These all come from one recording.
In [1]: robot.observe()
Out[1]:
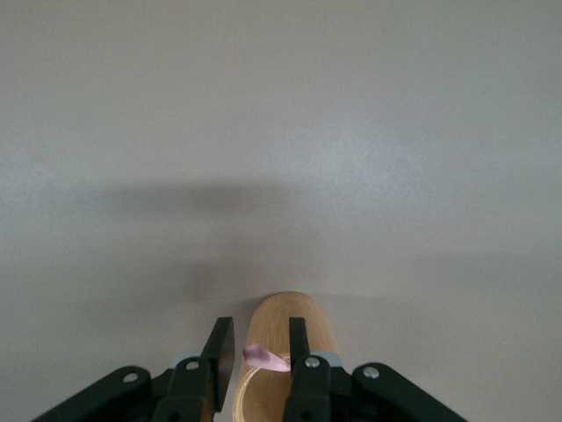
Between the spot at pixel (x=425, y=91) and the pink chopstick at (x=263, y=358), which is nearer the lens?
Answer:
the pink chopstick at (x=263, y=358)
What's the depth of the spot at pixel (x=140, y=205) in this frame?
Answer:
about 331 mm
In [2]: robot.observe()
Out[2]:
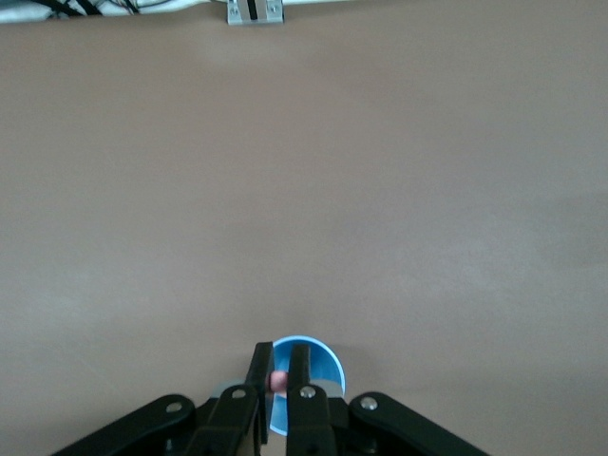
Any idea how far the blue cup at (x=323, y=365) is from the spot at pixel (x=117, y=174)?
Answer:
about 345 mm
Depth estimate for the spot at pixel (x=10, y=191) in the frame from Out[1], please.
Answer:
about 330 mm
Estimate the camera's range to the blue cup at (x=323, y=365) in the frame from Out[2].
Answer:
about 320 mm
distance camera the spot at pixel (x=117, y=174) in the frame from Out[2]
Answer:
about 461 mm
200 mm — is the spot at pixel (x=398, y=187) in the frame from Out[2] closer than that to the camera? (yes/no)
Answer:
no
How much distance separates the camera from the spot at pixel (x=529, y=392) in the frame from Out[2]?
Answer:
about 388 mm
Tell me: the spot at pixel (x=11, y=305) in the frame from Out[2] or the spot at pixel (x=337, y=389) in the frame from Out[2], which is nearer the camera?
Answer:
the spot at pixel (x=337, y=389) in the frame from Out[2]
